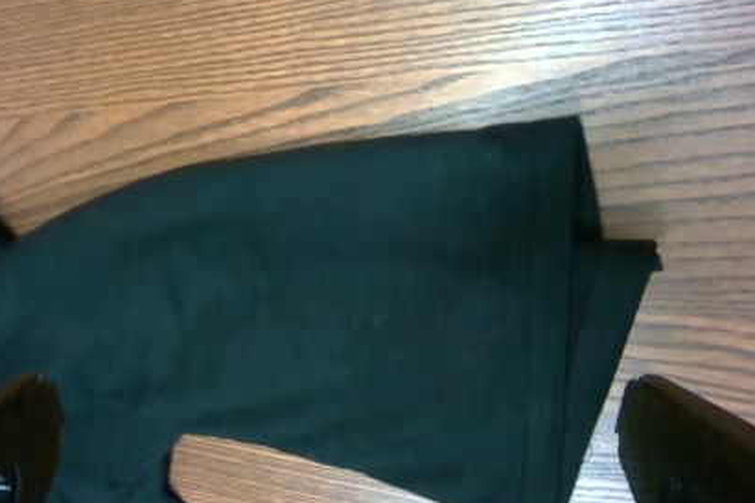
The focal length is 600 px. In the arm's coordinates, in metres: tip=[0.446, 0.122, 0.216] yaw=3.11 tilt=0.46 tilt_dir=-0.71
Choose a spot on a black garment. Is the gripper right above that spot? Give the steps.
Black garment: pixel (350, 303)
Where the gripper would land: (501, 199)
Error right in the image ≈ -0.081 m
Error up in the image ≈ -0.066 m
Image right, in the arm's axes = (cos(yaw), sin(yaw)) = (cos(3.11), sin(3.11)) = (-1.000, 0.032)
Image up, in the arm's axes = (-sin(yaw), cos(yaw)) = (-0.032, -1.000)
Move = error right × image right + error up × image up = -0.081 × (-1.000, 0.032) + (-0.066) × (-0.032, -1.000) = (0.083, 0.063) m
Target = tip + move = (0.446, 0.122) + (0.083, 0.063) = (0.529, 0.185) m
Distance to move = √(0.083² + 0.063²) = 0.104 m
Lined up (within 0.02 m)? 0.104 ≥ 0.02, so no
